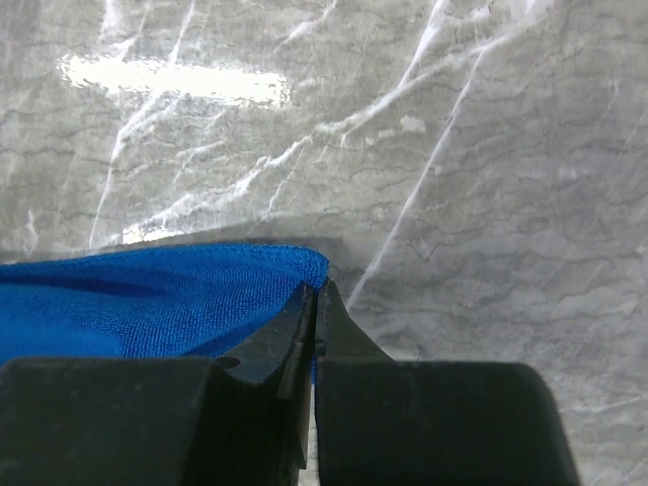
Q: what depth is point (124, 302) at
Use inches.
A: The depth is 6.4 inches.
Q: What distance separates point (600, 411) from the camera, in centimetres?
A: 16.8 centimetres, roughly.
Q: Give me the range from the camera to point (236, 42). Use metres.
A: 0.136 metres, roughly.
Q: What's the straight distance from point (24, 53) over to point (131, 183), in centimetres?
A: Straight line: 5.7 centimetres.
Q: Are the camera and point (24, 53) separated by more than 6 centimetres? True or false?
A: True.
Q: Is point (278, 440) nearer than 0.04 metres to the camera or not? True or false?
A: False.
